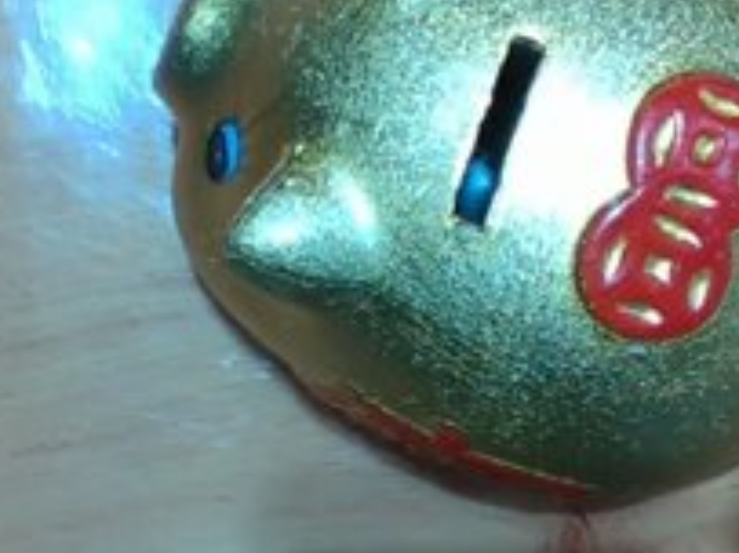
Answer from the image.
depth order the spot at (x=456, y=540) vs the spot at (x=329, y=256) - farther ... the spot at (x=456, y=540)
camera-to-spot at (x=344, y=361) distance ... 340mm
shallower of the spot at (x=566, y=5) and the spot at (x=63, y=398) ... the spot at (x=566, y=5)
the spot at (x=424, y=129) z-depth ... 312mm
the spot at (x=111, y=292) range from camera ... 424mm
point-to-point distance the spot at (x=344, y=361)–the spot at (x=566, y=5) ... 85mm
